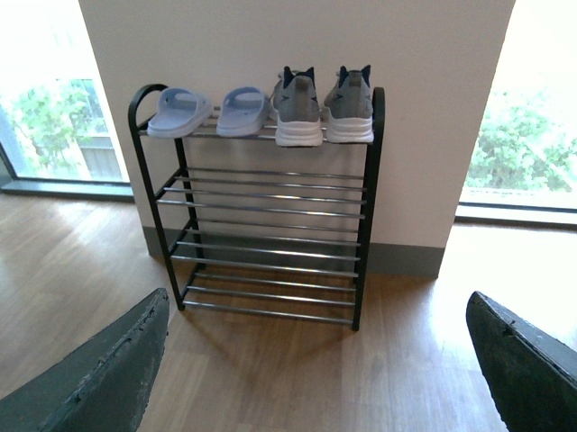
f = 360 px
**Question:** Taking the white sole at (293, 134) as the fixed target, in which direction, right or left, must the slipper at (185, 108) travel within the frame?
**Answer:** Right

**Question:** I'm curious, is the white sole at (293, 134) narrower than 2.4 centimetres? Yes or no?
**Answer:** No

